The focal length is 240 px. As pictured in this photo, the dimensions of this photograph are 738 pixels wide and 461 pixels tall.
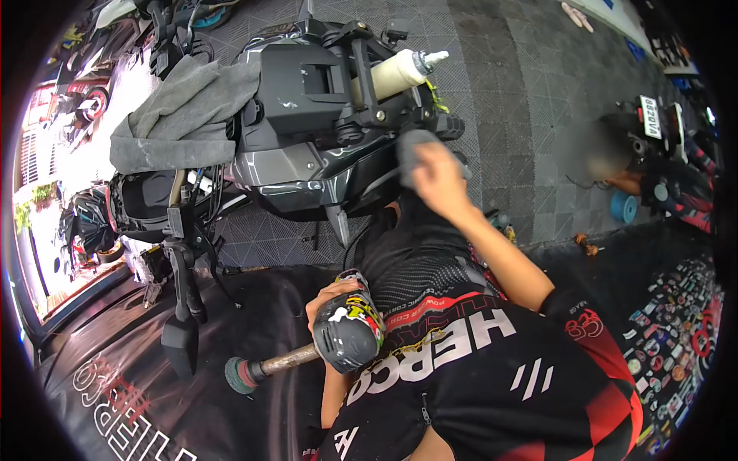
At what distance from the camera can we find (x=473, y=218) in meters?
0.357

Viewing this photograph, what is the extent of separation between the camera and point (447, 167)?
1.203 feet

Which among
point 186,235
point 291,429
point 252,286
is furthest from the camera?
point 252,286

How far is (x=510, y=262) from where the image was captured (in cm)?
31.9

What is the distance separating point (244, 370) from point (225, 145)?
1.137 ft

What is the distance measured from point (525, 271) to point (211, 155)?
1.786ft

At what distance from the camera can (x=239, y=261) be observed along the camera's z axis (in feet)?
5.513

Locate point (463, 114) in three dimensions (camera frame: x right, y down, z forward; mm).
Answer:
(548, -684, 1191)

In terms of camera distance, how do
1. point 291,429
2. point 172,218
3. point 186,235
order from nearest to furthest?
point 172,218
point 186,235
point 291,429

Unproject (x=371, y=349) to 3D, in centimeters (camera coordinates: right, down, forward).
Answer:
(0.2, 12.5, 22.8)

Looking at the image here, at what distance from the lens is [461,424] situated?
0.144m

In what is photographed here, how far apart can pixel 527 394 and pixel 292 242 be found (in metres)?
1.543

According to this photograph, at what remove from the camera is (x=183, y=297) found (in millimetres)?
267

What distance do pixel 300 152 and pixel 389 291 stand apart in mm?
287

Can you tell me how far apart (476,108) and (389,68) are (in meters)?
1.169

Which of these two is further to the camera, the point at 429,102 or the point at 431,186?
the point at 429,102

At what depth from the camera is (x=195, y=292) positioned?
0.378 m

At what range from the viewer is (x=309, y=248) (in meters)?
1.554

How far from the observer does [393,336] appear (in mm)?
295

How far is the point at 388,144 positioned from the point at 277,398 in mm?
802

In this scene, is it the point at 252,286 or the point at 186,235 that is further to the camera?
the point at 252,286

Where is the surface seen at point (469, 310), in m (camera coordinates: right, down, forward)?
(0.126, 0.100, 0.269)

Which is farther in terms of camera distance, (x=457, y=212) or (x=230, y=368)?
(x=457, y=212)
